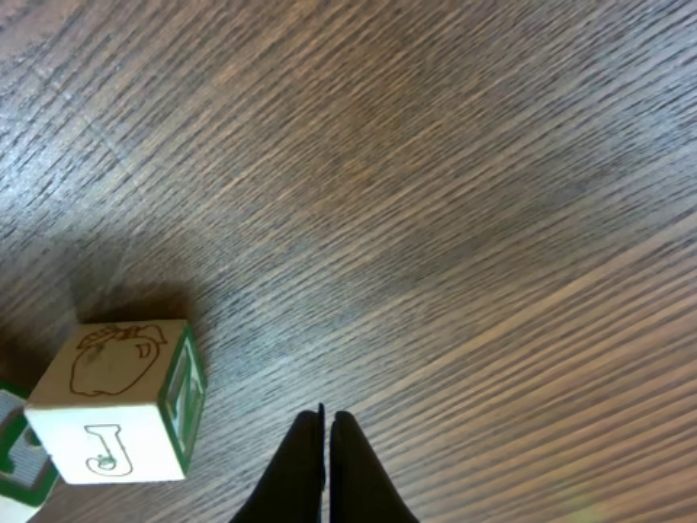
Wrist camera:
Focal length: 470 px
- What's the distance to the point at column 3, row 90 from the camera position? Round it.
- roughly 9cm
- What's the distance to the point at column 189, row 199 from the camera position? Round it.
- roughly 11cm
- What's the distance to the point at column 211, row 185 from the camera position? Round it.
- roughly 10cm
